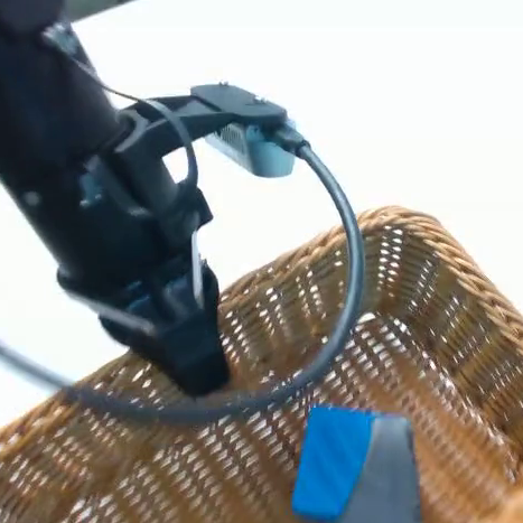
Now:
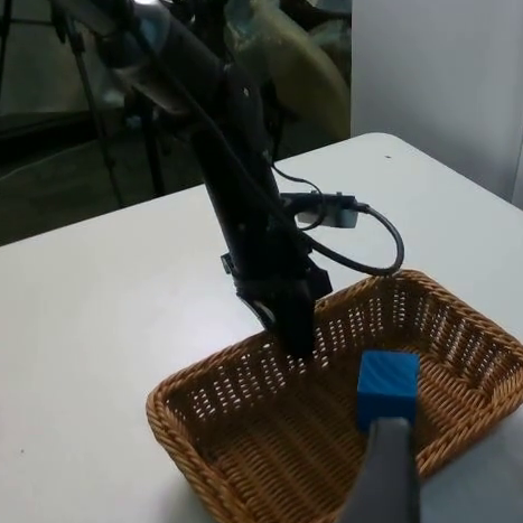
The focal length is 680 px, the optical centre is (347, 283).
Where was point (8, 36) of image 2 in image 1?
out of view
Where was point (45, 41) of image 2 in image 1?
out of view
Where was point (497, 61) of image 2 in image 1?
out of view
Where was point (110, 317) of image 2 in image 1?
[26, 221]
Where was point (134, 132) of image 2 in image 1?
out of view
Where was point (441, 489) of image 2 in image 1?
out of view
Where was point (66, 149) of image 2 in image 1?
out of view
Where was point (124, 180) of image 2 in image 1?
out of view
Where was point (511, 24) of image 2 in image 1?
out of view
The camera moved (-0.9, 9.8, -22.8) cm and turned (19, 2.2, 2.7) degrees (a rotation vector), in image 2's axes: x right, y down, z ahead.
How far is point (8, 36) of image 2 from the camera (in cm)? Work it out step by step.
Same point in image 1: out of view, so can't triangulate
Estimated depth: about 221.0 cm
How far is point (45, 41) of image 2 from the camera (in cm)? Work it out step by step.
Same point in image 1: out of view, so can't triangulate
Estimated depth: about 227.9 cm
